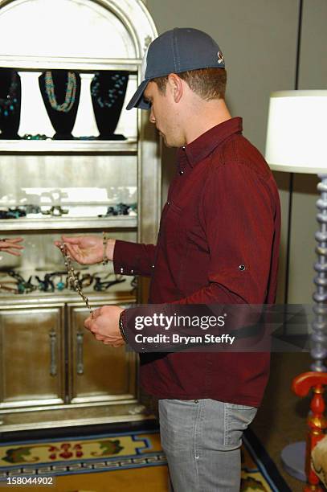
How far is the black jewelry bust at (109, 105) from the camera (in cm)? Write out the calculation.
Edge pixels: (110, 70), (105, 139)
Real size ≈ 34.4 cm
Apparent size = √((110 − 105)² + (139 − 70)²) = 69 px
Focal length ≈ 610 px
Distance = focal length × real size / apparent size = 610 × 34.4 / 69 = 304.1 cm
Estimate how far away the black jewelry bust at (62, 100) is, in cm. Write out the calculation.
Edge pixels: (58, 69), (58, 139)
Real size ≈ 34.3 cm
Apparent size = 139 − 69 = 70 px
Distance = focal length × real size / apparent size = 610 × 34.3 / 70 = 298.9 cm
